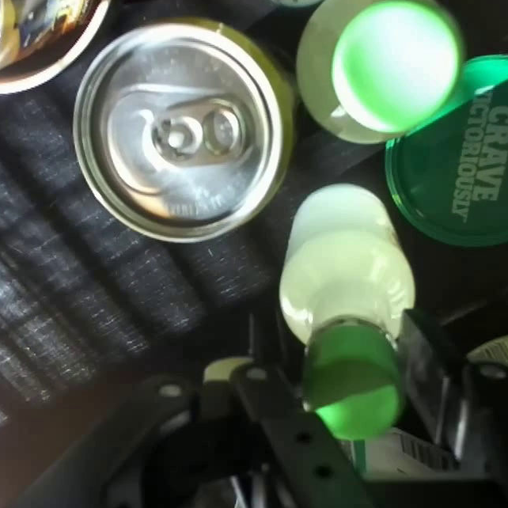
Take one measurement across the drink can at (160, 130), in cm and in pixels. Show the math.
True span ~ 5.6 cm
Edges: (73, 130), (293, 130)
Span in pixels = 293 - 73 = 220 px
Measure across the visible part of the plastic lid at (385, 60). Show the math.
True span ~ 2.4 cm
Edges: (336, 43), (454, 85)
Span in pixels = sqrt((454 - 336)**2 + (85 - 43)**2) = 125 px
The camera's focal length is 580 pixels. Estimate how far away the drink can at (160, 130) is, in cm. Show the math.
Distance from the camera = focal length * true span / span in pixels = 580 * 5.6 / 220 = 14.8 cm
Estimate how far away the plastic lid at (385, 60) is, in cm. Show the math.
Distance from the camera = focal length * true span / span in pixels = 580 * 2.4 / 125 = 11.1 cm
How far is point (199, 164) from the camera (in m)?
0.14
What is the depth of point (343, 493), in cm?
8.3
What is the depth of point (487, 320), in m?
0.30
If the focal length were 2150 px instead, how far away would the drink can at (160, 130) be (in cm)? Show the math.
Distance from the camera = focal length * true span / span in pixels = 2150 * 5.6 / 220 = 54.7 cm
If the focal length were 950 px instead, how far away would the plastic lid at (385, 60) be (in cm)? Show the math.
Distance from the camera = focal length * true span / span in pixels = 950 * 2.4 / 125 = 18.2 cm
